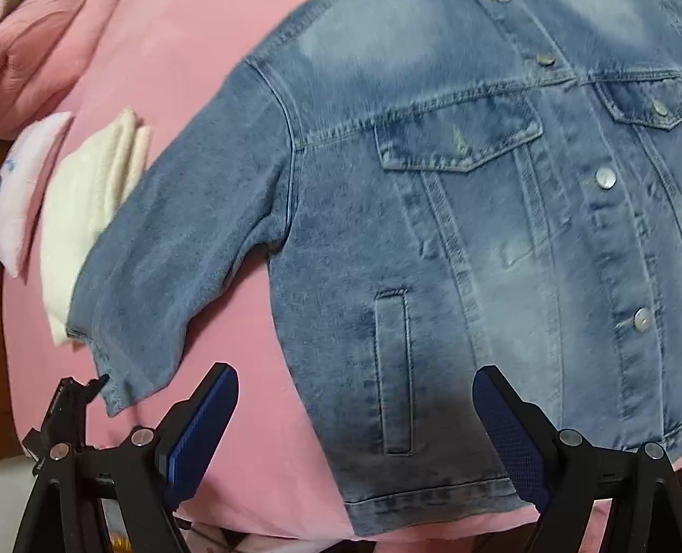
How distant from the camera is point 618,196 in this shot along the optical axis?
0.19 m

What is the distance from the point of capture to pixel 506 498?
0.21 m

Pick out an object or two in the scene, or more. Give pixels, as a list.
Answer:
- pink bed (212, 39)
- jacket (528, 195)

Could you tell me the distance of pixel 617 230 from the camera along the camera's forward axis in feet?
0.63

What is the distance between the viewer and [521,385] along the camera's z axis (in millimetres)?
218
